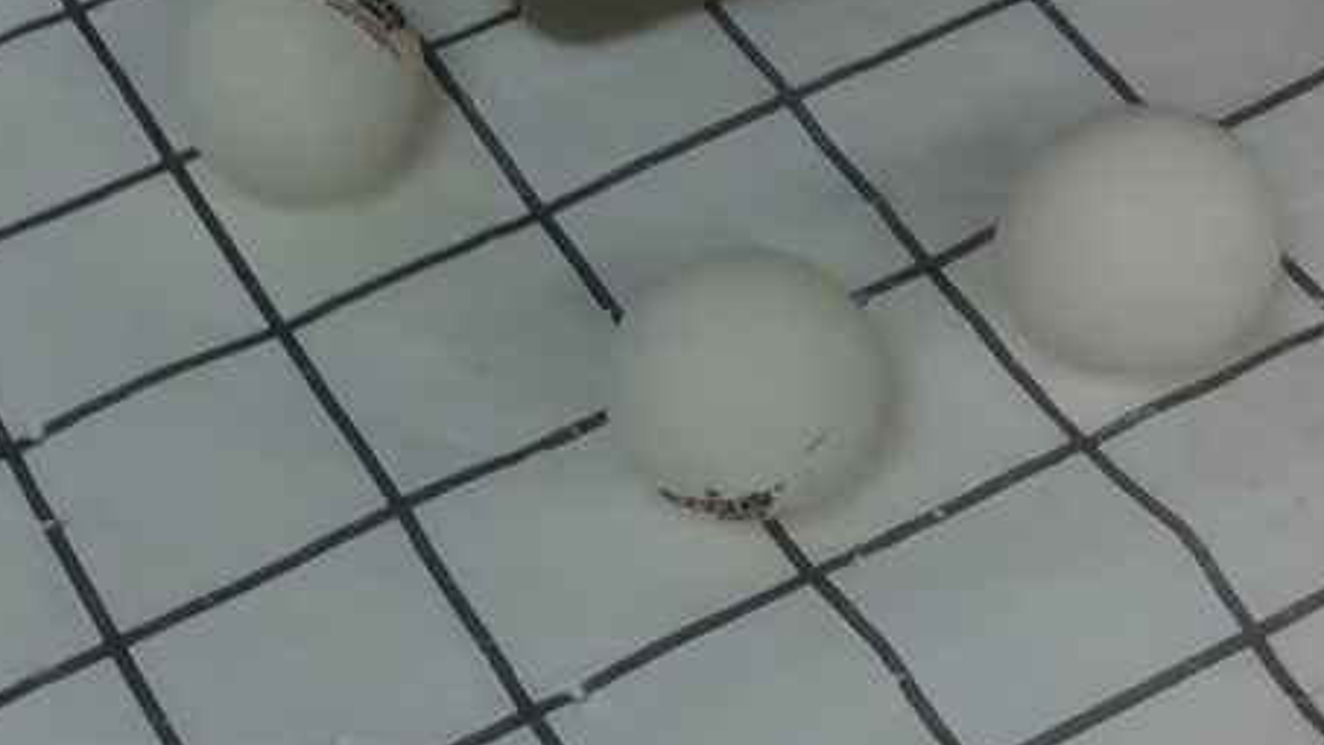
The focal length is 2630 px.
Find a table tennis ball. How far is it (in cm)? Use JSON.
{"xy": [746, 360], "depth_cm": 37.6}
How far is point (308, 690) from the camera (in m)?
0.39
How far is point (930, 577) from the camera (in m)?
0.39
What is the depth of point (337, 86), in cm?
41.3
